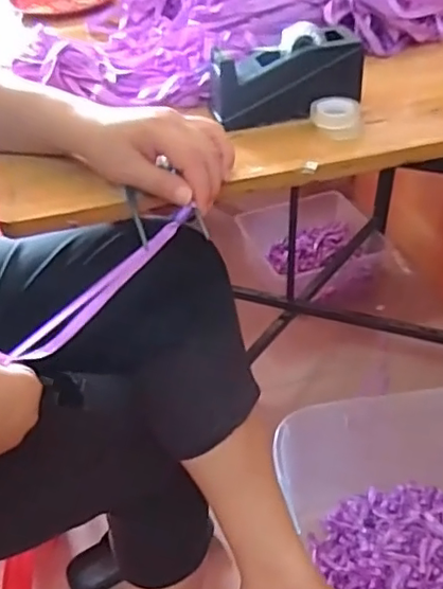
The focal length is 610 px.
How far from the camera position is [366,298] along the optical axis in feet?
4.72

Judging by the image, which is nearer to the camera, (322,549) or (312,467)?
(322,549)

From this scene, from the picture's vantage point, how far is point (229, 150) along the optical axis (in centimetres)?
55.0

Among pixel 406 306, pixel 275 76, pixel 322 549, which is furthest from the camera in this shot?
pixel 406 306

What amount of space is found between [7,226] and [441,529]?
2.809ft

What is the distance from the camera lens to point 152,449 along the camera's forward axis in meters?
0.68

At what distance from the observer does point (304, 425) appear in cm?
122.1

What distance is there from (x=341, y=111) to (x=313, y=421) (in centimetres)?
75.9

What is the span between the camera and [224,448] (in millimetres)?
659

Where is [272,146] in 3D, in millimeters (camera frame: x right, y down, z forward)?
(50, -143, 609)

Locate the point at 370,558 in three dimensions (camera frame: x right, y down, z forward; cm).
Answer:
(24.1, 42.8, 96.2)

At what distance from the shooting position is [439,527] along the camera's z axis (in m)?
1.00

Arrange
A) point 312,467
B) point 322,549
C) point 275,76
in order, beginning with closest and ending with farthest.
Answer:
point 275,76 < point 322,549 < point 312,467

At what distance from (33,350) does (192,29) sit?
43.3 centimetres

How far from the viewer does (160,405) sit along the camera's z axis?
0.67 meters

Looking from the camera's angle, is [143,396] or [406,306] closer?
[143,396]

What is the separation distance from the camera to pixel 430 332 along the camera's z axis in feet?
3.81

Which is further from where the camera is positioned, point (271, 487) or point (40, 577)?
point (40, 577)

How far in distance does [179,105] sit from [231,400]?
329mm

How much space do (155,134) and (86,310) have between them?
0.16 meters

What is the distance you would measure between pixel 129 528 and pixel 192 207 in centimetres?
41.4

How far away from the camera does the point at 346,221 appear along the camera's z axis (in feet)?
5.19

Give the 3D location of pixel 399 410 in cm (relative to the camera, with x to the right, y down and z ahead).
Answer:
(35.5, 23.2, 120.9)
